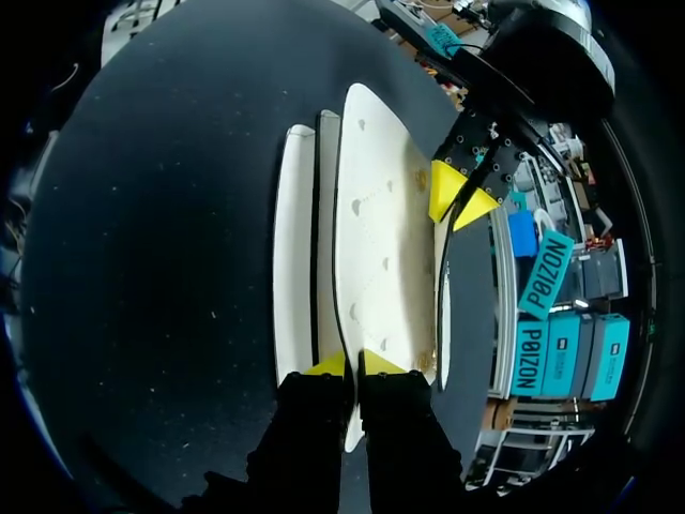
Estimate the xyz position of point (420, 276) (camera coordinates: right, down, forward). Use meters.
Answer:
(0.044, 0.008, 0.150)

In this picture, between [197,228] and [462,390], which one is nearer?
[197,228]

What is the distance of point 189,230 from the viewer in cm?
10.2

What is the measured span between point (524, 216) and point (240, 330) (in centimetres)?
102.4

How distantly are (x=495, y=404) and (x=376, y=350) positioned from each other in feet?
3.33

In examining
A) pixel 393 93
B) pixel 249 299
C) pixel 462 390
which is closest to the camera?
pixel 249 299

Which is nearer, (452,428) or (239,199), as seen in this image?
(239,199)

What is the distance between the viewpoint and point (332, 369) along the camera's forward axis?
0.09 metres

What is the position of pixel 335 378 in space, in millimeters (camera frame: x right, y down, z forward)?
(-7, 42, 77)

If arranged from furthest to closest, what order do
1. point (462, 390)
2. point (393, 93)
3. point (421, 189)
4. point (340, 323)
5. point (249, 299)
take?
point (462, 390) > point (393, 93) > point (421, 189) > point (249, 299) > point (340, 323)

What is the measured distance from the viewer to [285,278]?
0.448 ft

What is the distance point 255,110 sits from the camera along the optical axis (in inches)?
5.19

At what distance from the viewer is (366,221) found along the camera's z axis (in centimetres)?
11.2

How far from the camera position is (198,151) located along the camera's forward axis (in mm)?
105

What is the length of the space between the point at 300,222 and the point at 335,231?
0.191 ft

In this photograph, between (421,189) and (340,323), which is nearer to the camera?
(340,323)

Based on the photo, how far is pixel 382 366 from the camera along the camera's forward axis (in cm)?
8.8

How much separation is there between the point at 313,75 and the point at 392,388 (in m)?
0.27

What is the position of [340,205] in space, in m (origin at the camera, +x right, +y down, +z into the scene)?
(-0.006, -0.027, 0.099)

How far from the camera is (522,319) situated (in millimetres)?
741

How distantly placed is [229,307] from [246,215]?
5.7 cm

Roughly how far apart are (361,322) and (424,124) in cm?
36.1

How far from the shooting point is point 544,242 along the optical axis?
65.7 cm
